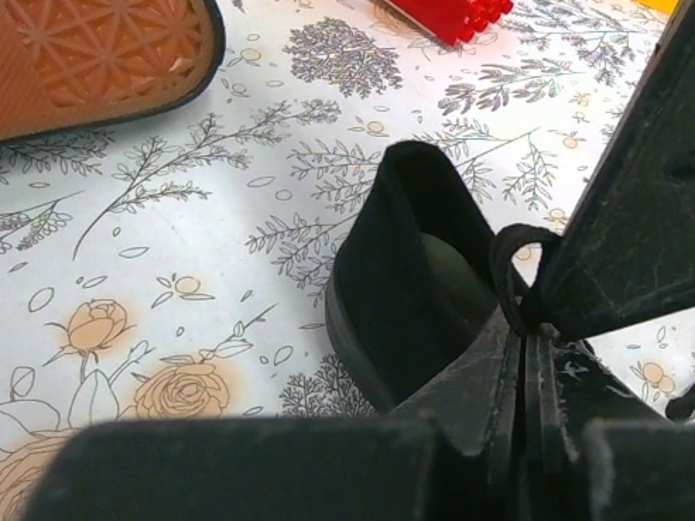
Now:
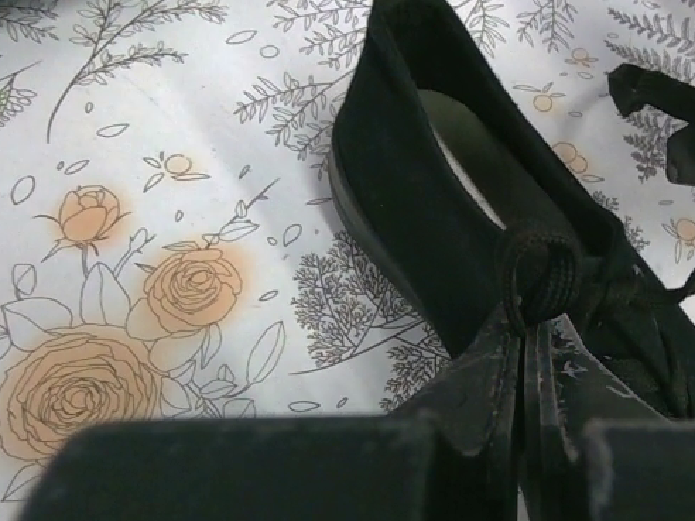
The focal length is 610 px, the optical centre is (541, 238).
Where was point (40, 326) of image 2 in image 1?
[26, 428]
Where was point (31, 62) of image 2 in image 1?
[74, 192]
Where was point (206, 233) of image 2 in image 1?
[203, 349]
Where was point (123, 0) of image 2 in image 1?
[164, 146]
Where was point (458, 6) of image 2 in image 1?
[454, 165]
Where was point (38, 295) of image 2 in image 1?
[32, 398]
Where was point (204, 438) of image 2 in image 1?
on the gripper
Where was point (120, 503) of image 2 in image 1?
on the gripper
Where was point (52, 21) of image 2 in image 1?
[100, 160]
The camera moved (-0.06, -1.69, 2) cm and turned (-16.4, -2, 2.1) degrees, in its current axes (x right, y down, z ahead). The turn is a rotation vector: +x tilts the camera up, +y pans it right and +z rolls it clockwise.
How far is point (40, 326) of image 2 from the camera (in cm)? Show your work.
Match in image 1: (26, 428)
Lens distortion: too large to triangulate
Depth ≈ 17.3 cm
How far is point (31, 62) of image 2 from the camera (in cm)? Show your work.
Match in image 1: (74, 192)
Lens distortion: too large to triangulate
Depth ≈ 19.9 cm
